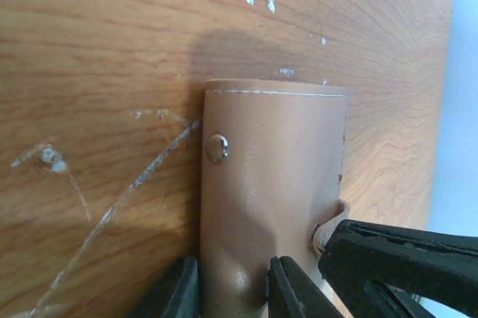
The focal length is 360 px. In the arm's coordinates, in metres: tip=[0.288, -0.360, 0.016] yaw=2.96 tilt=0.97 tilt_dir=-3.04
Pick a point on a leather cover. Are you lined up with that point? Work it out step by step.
Leather cover: at (273, 189)
Where the gripper would land if lowered vertically: (231, 279)
Offset right in the picture ≈ 0.006 m
Offset up in the picture ≈ 0.024 m
Picture right, in the arm's axes = (cos(yaw), sin(yaw)) = (cos(2.96), sin(2.96)) = (-0.984, 0.181)
Picture up, in the arm's axes = (-sin(yaw), cos(yaw)) = (-0.181, -0.984)
Move = offset right × picture right + offset up × picture up = 0.006 × (-0.984, 0.181) + 0.024 × (-0.181, -0.984) = (-0.010, -0.023) m
New position = tip + move = (0.288, -0.360) + (-0.010, -0.023) = (0.278, -0.383) m
Distance to move = √((-0.010)² + (-0.023)²) = 0.025 m
Lined up (within 0.02 m)? 0.025 ≥ 0.02, so no
